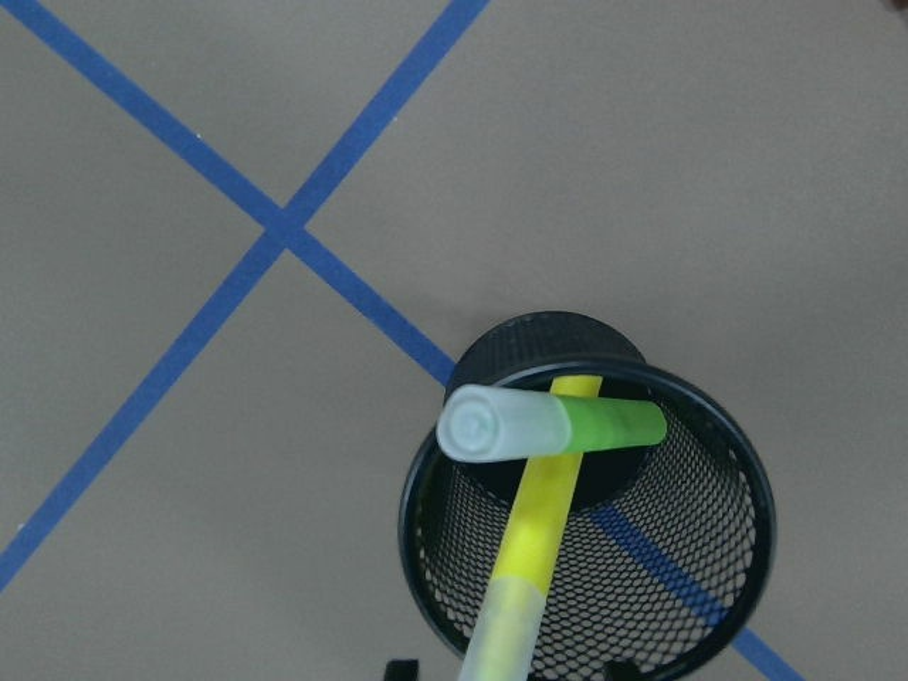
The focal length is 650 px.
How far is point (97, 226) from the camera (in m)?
0.246
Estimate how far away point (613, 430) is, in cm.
18.3
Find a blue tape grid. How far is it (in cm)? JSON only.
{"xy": [285, 223], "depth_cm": 24.2}
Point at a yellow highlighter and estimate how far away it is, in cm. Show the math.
Pixel: (502, 641)
Edges: (497, 559), (551, 576)
Span in pixels = sqrt((551 - 497)^2 + (576 - 559)^2) = 57 px
Actual span: about 1.4 cm
Depth = focal length * actual span / span in pixels = 650 * 1.4 / 57 = 16.0 cm
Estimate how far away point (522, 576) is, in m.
0.163
